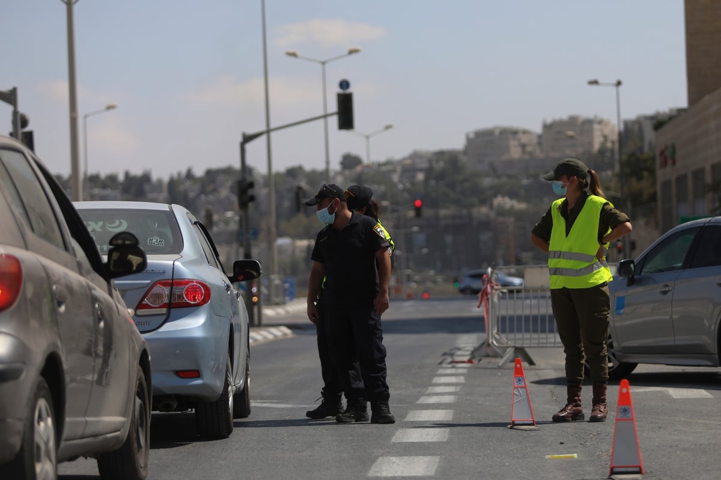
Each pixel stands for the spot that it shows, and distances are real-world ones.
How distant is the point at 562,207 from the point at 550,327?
15.5m

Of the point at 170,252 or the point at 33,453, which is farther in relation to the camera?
the point at 170,252

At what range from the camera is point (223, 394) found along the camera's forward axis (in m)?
8.75

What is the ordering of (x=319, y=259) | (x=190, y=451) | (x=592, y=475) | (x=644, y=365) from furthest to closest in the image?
(x=644, y=365) > (x=319, y=259) > (x=190, y=451) > (x=592, y=475)

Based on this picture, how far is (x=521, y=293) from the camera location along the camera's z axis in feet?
60.6

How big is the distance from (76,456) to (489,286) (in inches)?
521

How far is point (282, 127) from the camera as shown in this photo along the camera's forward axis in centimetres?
3578

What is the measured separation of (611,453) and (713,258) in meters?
5.85

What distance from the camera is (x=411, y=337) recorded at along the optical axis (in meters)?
28.0

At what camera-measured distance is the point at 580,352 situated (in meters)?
9.73

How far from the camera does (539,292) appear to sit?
59.7 ft

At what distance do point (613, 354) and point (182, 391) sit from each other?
22.4 feet

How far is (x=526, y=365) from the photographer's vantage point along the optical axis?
17.3 metres

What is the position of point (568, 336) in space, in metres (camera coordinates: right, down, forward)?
(1.59, 0.73, 9.75)

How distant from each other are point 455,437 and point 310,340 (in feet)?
61.7

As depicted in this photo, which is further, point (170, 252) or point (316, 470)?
point (170, 252)

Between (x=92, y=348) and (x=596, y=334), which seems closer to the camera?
(x=92, y=348)

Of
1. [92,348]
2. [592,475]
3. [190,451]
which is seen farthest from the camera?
[190,451]

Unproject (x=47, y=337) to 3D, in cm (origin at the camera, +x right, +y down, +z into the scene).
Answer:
(-110, 34, 448)

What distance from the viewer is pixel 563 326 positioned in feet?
32.0

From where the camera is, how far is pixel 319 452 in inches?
316

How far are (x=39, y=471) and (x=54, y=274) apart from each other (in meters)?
0.76

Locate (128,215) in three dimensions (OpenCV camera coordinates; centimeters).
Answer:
(-162, -17, 891)
